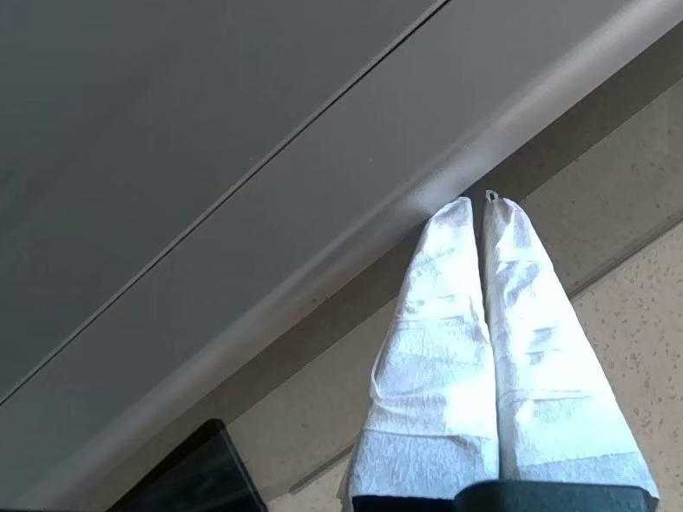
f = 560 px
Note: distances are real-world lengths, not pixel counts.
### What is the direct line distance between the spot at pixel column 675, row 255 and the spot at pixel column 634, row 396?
approx. 9.0 cm

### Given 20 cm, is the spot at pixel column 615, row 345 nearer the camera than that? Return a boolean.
false

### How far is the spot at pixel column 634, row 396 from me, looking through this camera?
approx. 32.1 cm

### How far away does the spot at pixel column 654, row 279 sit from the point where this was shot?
approx. 32.4 cm

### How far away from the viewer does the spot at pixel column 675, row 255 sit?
approx. 32.0 cm

